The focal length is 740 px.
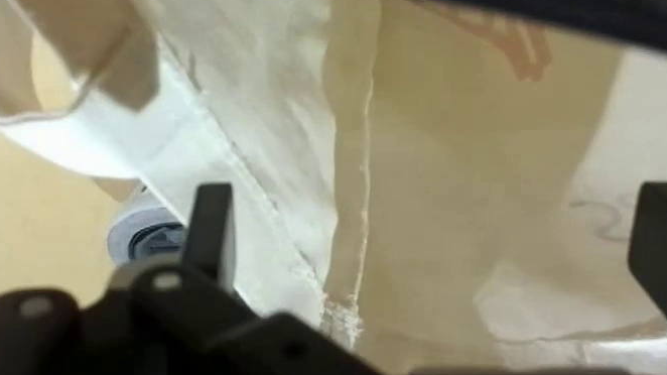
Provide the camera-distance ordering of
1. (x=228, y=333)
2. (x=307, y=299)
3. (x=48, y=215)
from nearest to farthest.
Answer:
(x=228, y=333), (x=307, y=299), (x=48, y=215)

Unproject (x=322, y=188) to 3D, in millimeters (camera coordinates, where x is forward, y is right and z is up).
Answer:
(278, -4, 0)

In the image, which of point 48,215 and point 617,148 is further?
point 48,215

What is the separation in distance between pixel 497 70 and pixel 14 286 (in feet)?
2.75

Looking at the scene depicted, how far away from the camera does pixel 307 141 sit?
11.10 inches

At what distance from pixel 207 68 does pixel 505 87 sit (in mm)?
208

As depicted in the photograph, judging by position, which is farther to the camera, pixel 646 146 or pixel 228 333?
pixel 646 146

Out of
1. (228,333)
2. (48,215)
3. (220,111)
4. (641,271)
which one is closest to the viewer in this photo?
(228,333)

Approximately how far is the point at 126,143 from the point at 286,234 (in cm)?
7.2

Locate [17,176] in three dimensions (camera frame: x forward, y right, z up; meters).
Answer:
(0.801, -0.348, 0.012)

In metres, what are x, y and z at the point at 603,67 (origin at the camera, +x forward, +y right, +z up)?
(0.337, 0.121, 0.055)

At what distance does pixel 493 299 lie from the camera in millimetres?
282

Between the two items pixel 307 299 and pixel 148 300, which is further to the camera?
pixel 307 299

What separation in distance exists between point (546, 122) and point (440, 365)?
0.453 ft

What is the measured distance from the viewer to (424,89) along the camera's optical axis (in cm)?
36.7

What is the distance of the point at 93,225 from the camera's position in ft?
2.81

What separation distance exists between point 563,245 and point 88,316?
222mm

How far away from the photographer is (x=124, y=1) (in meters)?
0.17

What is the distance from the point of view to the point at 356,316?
0.27 meters

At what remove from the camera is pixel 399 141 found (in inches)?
13.12

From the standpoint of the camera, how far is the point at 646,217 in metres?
0.16

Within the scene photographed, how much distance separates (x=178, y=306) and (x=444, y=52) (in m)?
0.31

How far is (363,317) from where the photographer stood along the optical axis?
27.2cm
